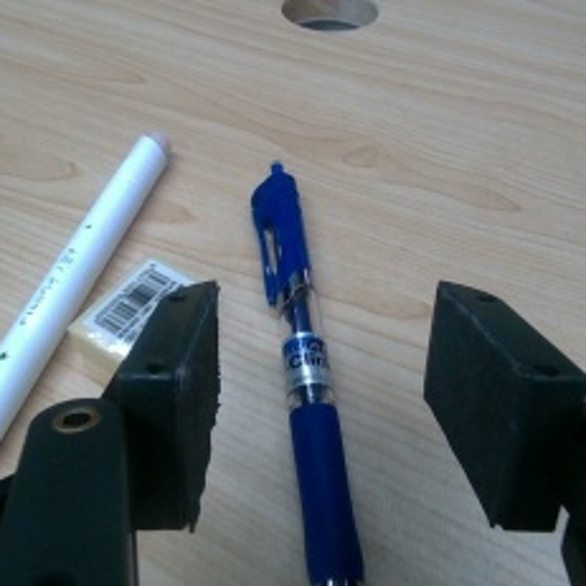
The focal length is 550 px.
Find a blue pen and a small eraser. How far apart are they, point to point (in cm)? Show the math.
Blue pen: at (333, 546), depth ≈ 11.2 cm
Small eraser: at (105, 331), depth ≈ 14.1 cm
Offset across the image ≈ 6.9 cm
Depth offset = 14.1 - 11.2 = 2.9 cm
Distance = √(offset across the image² + depth offset²) = √(6.9² + 2.9²) = 7.5 cm
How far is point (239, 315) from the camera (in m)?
0.160
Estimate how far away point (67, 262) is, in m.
0.156
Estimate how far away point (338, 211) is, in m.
0.187
